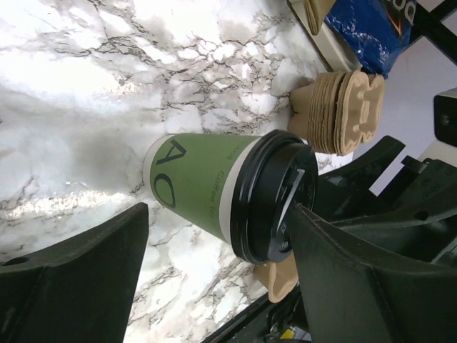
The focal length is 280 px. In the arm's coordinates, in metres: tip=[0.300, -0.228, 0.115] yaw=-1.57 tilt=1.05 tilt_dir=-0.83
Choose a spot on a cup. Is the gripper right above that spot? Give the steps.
Cup: pixel (233, 185)
Where the gripper would land: (115, 179)
Gap right in the picture ≈ 0.013 m
Gap up in the picture ≈ 0.011 m, after correcting for the viewing angle (in raw pixels, the point is below the landing spot)
Picture right, in the arm's axes = (cos(yaw), sin(yaw)) = (cos(-1.57), sin(-1.57)) = (0.001, -1.000)
Picture up, in the arm's axes = (-sin(yaw), cos(yaw)) = (1.000, 0.001)
Move = gap right × picture right + gap up × picture up = 0.013 × (0.001, -1.000) + 0.011 × (1.000, 0.001) = (0.011, -0.013) m
New position = tip + move = (0.300, -0.228) + (0.011, -0.013) = (0.311, -0.241) m
Distance to move = √(0.011² + (-0.013)²) = 0.017 m
Lined up (within 0.02 m)? 0.017 < 0.02, so yes
